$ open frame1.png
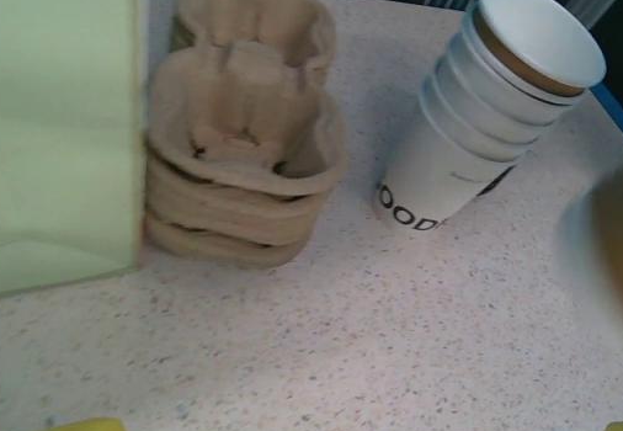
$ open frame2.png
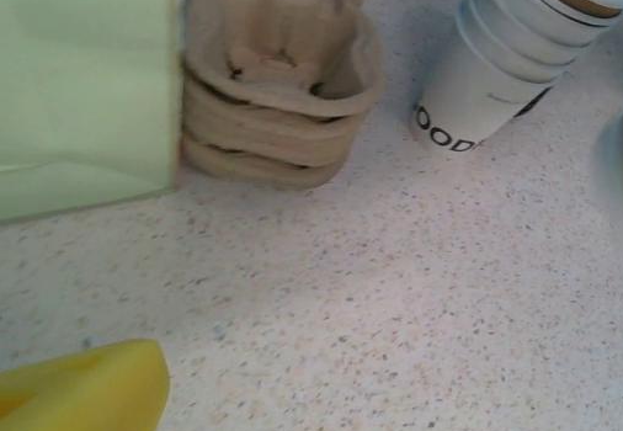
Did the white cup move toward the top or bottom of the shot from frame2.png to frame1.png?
bottom

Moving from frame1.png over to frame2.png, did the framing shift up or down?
down

